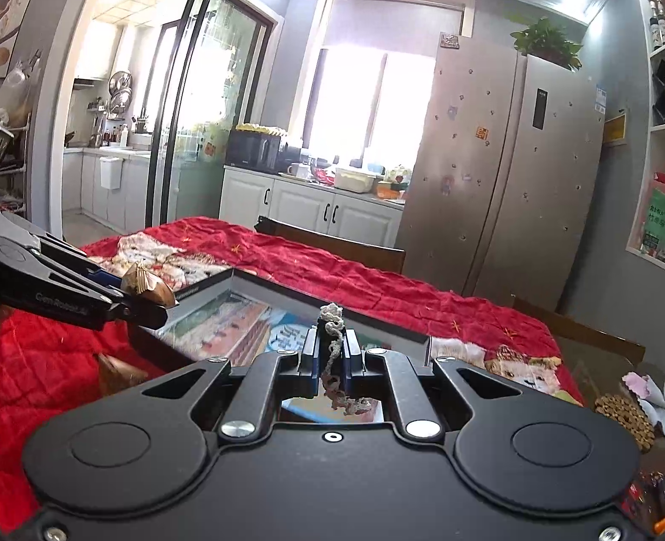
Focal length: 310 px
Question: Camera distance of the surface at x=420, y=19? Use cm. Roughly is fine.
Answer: About 178 centimeters

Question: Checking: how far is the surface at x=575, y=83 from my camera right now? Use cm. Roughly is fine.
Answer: About 98 centimeters

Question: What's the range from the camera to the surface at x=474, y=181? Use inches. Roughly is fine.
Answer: About 52 inches

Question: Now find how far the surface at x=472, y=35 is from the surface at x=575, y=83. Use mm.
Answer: About 1036 millimeters

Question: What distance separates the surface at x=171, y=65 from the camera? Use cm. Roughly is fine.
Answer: About 147 centimeters

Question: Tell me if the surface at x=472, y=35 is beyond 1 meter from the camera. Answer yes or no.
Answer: Yes

